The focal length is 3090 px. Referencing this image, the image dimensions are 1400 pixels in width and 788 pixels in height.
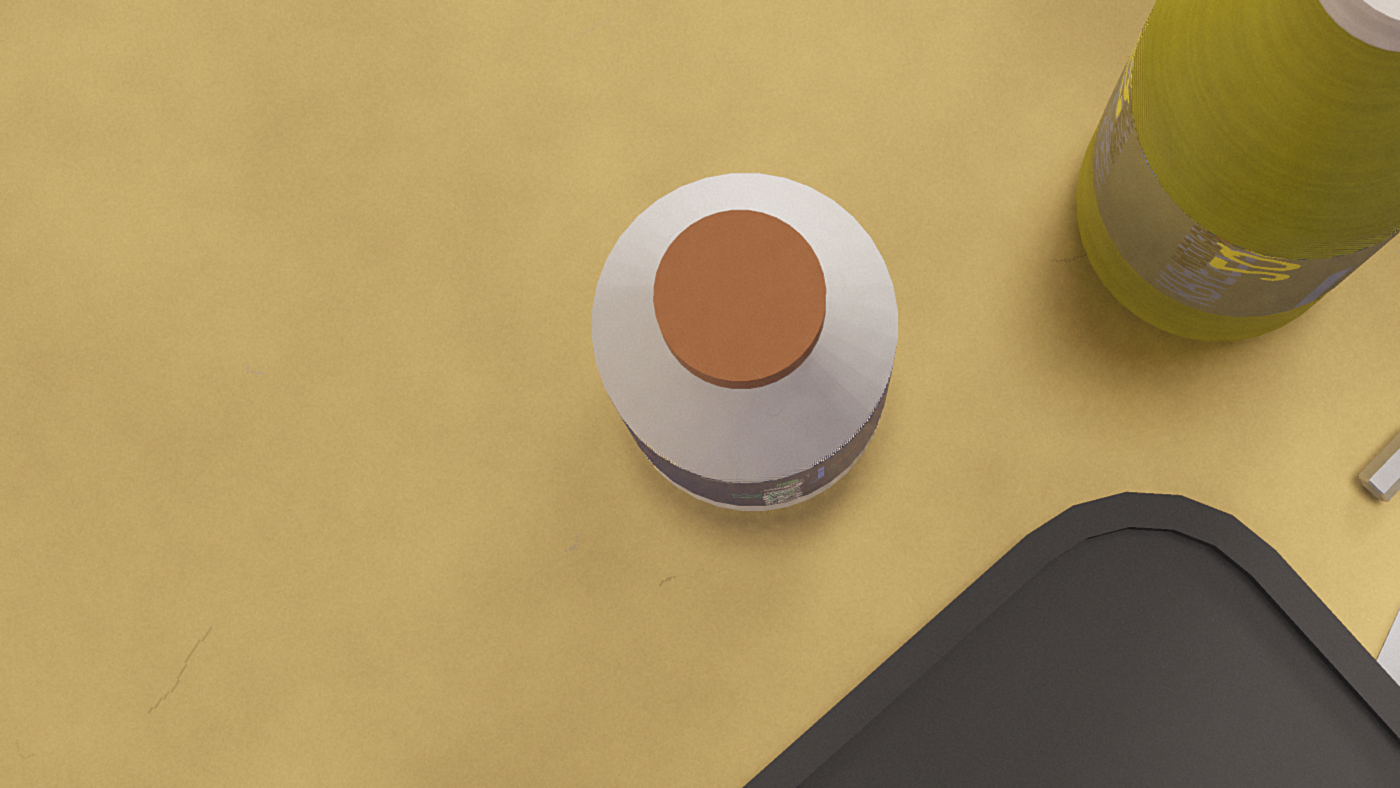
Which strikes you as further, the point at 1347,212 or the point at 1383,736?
the point at 1383,736

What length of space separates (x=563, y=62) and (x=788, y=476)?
13.2 cm

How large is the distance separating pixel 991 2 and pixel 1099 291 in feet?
0.220

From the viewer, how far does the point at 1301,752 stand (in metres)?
0.642

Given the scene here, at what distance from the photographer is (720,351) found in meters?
0.533

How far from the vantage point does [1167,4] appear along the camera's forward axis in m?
0.520

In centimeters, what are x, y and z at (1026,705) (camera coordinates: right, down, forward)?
(6.8, 6.5, 64.5)

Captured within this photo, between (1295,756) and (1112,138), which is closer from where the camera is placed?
(1112,138)

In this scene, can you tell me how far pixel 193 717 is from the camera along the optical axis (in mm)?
656

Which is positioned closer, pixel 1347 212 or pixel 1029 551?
pixel 1347 212

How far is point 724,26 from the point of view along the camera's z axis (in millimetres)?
668

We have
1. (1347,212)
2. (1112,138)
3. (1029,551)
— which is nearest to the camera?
(1347,212)

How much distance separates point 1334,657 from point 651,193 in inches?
6.84

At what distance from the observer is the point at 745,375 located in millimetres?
532

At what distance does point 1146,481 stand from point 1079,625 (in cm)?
3.4

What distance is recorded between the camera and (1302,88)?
0.483 metres

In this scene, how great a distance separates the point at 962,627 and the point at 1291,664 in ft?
0.228

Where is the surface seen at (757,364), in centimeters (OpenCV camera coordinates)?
(1.0, -0.5, 53.2)

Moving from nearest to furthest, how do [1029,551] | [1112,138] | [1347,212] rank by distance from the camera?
[1347,212] → [1112,138] → [1029,551]

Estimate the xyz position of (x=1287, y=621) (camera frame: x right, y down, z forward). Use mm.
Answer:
(123, 47, 645)

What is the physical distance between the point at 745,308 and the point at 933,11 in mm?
156

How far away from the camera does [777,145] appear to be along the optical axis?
0.665 meters

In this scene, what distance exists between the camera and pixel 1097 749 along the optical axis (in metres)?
0.643
